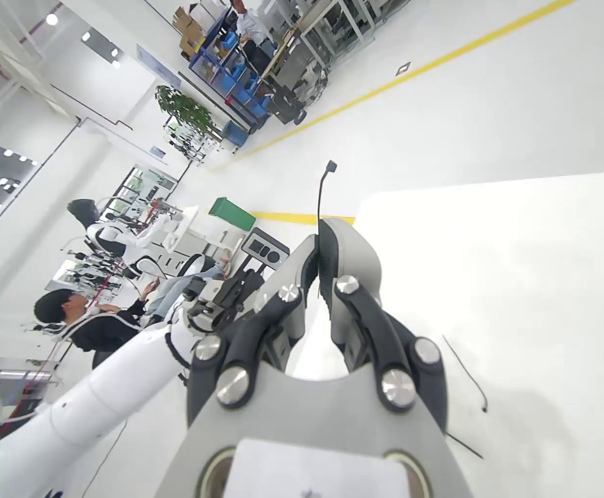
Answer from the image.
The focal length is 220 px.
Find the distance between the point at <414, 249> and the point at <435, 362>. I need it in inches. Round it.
16 in
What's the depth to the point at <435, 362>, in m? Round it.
Estimated at 0.06 m.
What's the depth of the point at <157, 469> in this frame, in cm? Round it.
The depth is 197 cm.
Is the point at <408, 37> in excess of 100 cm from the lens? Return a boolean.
true
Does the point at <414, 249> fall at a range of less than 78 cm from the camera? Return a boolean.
true
